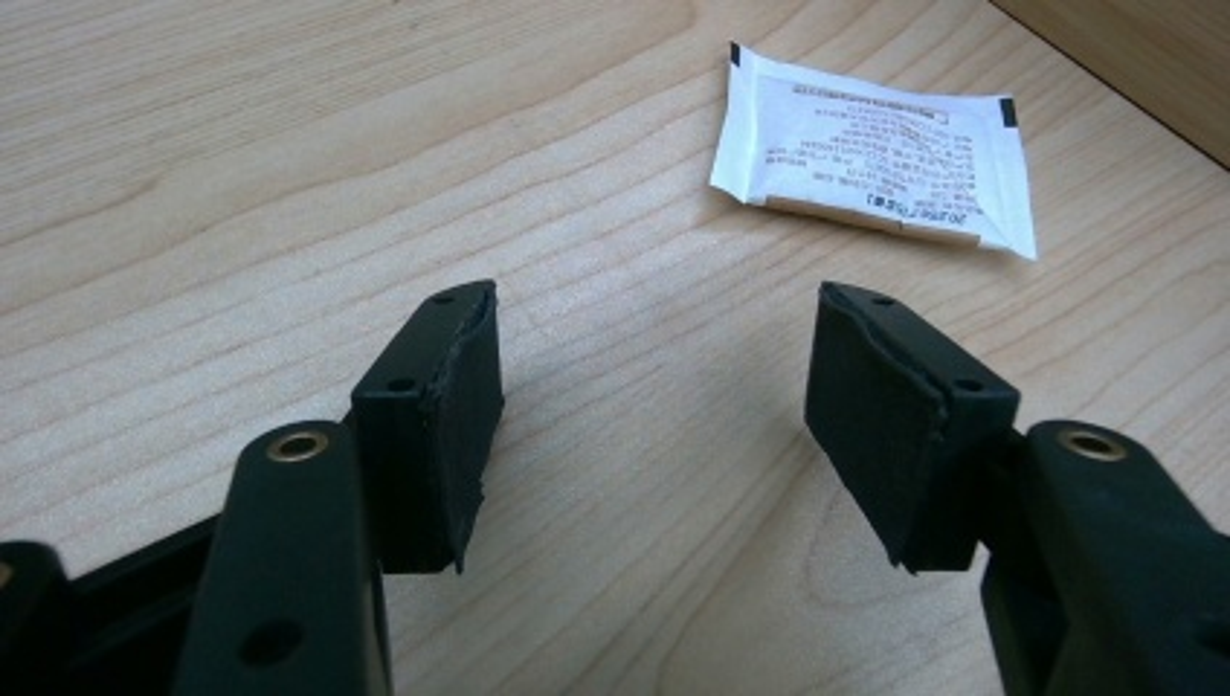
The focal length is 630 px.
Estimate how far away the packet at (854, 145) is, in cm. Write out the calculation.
Physical size: about 6.6 cm
Endpoints: (726, 121), (1025, 179)
Size in the image = sqrt((1025 - 726)^2 + (179 - 121)^2) = 305 px
Depth = focal length * physical size / size in the image = 630 * 6.6 / 305 = 13.6 cm
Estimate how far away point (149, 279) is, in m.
0.110
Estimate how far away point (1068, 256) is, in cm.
13.2
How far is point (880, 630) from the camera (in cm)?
9.3
